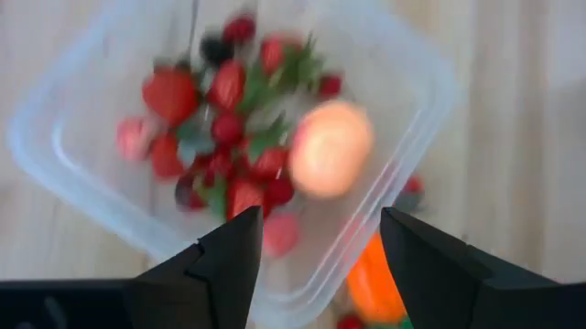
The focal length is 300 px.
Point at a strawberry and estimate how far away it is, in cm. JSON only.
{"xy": [169, 91], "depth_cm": 18.0}
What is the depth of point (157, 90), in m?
0.180
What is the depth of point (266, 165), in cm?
18.0
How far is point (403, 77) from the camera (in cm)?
21.5
